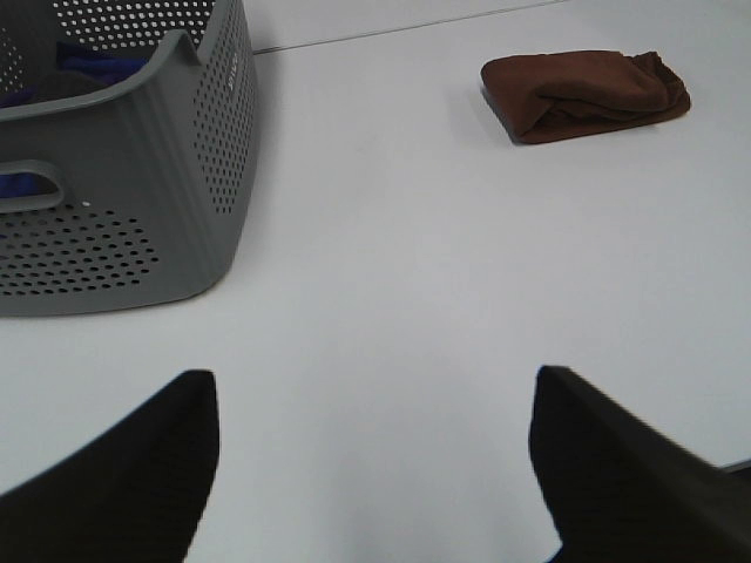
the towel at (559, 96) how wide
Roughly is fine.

0.08 metres

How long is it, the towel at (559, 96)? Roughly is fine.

0.18 metres

